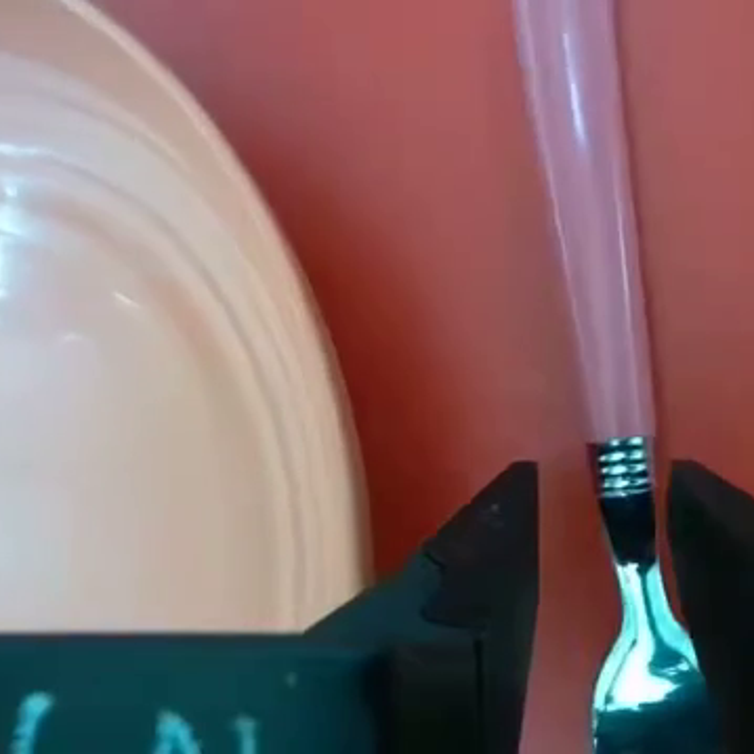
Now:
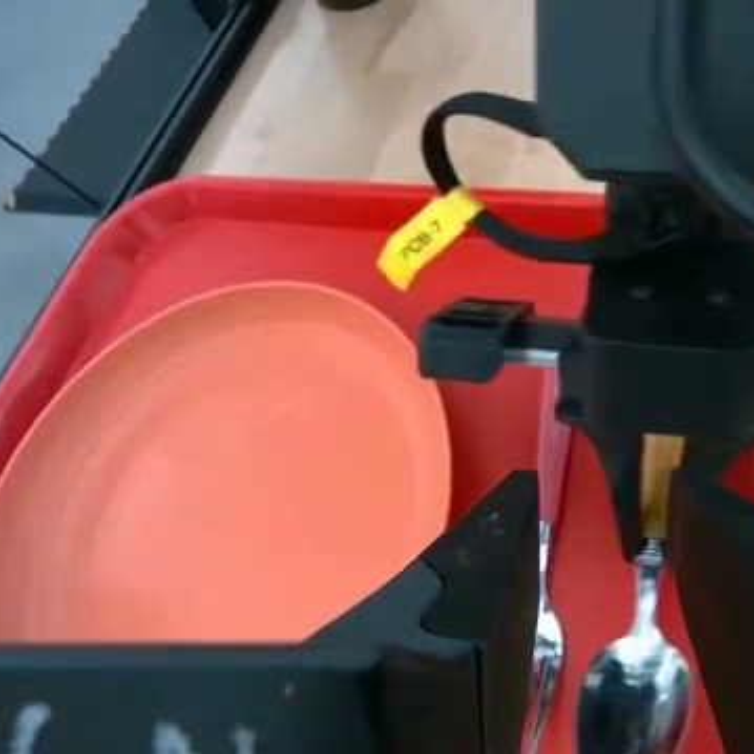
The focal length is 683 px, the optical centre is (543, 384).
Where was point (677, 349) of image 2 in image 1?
moved
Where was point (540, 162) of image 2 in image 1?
out of view
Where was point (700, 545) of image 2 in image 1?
on the gripper
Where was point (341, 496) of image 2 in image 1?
[115, 485]
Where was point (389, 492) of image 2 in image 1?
[211, 453]
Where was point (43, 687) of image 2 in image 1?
on the gripper
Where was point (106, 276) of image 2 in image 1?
out of view
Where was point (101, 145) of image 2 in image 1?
out of view
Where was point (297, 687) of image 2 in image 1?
on the gripper
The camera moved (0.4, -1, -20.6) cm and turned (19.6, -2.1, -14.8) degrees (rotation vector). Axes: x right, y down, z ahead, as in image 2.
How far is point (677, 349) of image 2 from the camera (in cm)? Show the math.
In image 1: it moved, so can't triangulate
Estimated depth ≈ 17.3 cm
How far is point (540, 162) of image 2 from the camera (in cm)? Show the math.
In image 1: out of view, so can't triangulate
Estimated depth ≈ 42.5 cm
